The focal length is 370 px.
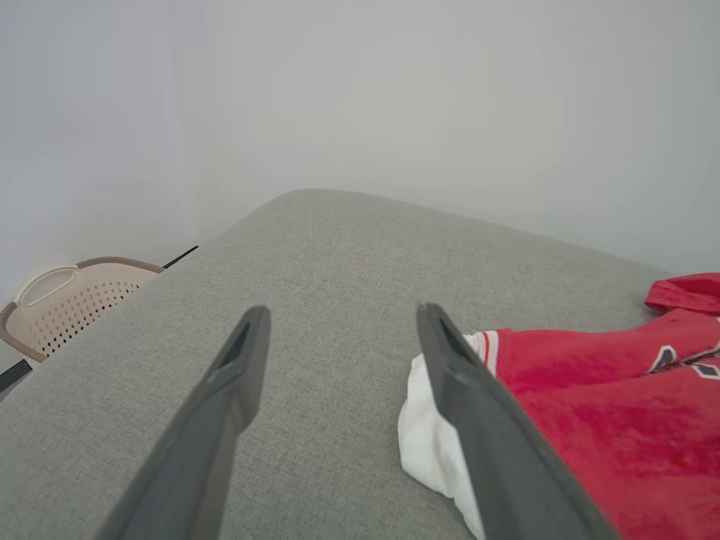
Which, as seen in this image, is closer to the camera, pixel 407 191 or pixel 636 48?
pixel 636 48

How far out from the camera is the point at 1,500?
0.190m

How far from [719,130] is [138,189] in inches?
38.33

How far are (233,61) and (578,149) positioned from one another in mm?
600

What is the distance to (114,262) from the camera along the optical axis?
0.702m

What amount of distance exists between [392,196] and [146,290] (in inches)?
18.09

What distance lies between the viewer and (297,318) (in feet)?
0.972

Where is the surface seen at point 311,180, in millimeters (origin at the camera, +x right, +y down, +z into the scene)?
(-95, -177, 723)

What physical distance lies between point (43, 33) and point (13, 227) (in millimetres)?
295

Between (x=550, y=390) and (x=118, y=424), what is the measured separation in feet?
0.879

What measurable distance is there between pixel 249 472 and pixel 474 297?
0.729 feet

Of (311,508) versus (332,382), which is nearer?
(311,508)

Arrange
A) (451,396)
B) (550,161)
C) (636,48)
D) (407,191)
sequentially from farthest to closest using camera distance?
(407,191) > (550,161) > (636,48) > (451,396)

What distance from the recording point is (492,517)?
6.5 centimetres

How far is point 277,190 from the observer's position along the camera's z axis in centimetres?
76.2

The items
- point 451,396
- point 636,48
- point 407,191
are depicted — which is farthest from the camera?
point 407,191

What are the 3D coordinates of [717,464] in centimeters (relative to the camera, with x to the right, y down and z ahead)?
(20.0, 10.9, 20.4)

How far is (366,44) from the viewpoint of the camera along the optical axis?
1.856ft

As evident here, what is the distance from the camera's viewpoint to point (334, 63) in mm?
595

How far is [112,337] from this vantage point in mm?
281

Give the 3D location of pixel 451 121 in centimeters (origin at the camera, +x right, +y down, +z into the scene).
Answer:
(14.6, -23.5, 58.4)

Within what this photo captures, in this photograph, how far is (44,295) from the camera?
60.5 cm

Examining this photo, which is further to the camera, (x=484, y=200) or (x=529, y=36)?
(x=484, y=200)
